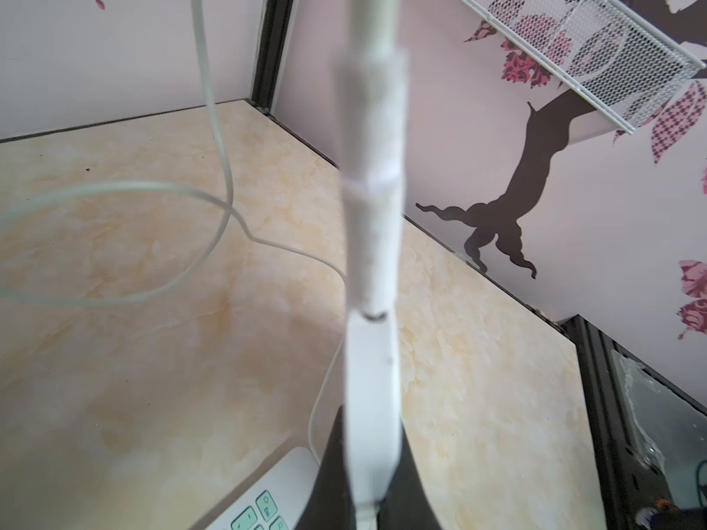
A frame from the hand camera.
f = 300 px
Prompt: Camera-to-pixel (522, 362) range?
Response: 41.5 centimeters

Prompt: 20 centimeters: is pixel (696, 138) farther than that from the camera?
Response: Yes

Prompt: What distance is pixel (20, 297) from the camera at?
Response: 22.6 centimeters

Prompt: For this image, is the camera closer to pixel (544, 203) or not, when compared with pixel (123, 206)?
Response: No

